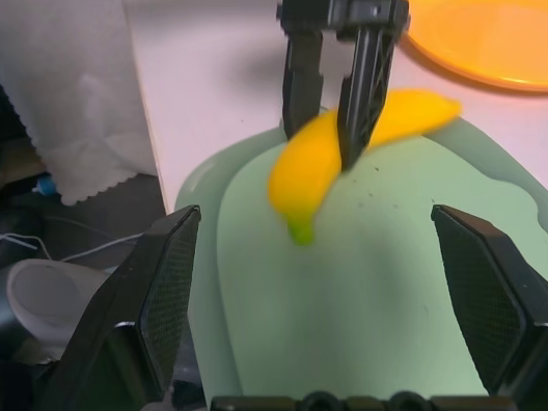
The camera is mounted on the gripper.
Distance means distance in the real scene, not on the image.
Quick check: how far is the spot at (174, 152) from the spot at (366, 327)? Tell me briefly. Answer: Roughly 0.172 metres in a straight line.
What's the camera's distance to the spot at (366, 327)? Tell me briefly. Answer: Close to 0.198 metres.
Which is the more faraway one, the spot at (274, 36) or the spot at (65, 130)? Tell me briefly. Answer: The spot at (65, 130).
distance from the spot at (65, 130) to the spot at (80, 226)? Tell me briefly. Answer: Close to 0.282 metres.
I want to know how far the spot at (520, 223) is from the spot at (480, 388). Tell me briefly. Answer: Estimated: 0.098 metres.
checking depth order, the spot at (520, 223) or the spot at (80, 226) nearer the camera? Tell me briefly. Answer: That's the spot at (520, 223).
How far into the scene is the spot at (174, 152), counting from the camera? Tell me briefly. Answer: Close to 0.284 metres.
